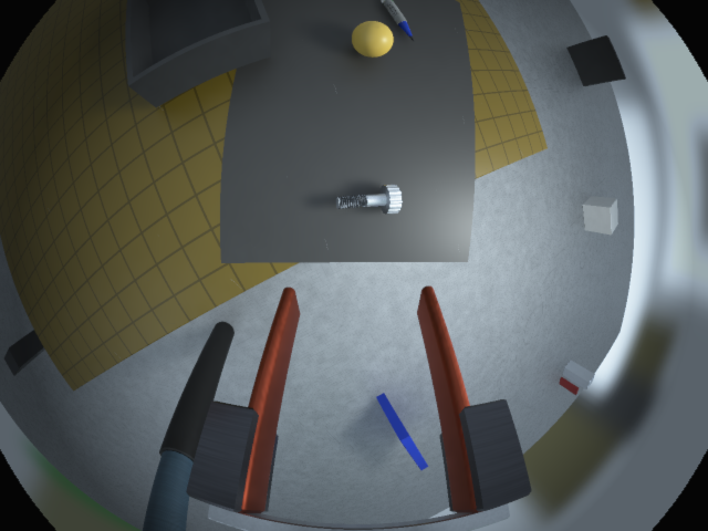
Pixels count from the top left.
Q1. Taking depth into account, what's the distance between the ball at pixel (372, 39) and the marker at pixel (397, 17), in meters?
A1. 0.120 m

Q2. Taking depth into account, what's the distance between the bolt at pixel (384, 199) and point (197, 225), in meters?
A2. 0.240 m

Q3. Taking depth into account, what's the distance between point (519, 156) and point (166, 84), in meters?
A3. 0.587 m

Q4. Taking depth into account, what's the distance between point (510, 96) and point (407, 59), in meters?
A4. 0.241 m

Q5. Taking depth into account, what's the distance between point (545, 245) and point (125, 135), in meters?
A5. 1.955 m

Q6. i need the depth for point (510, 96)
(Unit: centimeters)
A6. 34.7 cm

